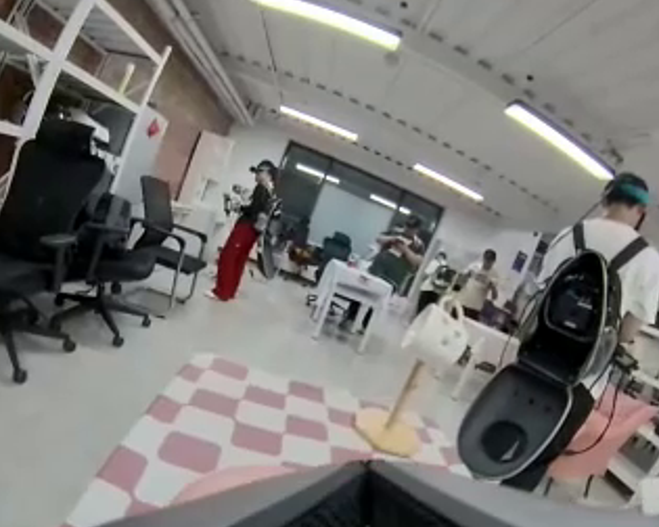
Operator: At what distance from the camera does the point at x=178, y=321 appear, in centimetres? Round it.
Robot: ~228 centimetres
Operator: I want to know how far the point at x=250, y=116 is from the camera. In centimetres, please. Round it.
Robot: ~498 centimetres
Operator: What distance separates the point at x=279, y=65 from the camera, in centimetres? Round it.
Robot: ~386 centimetres
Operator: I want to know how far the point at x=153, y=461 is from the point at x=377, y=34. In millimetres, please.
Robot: ~2598 millimetres
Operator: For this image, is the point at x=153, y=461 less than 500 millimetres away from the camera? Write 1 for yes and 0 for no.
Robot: 1
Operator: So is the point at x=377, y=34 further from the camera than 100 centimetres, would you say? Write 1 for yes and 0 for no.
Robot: 1
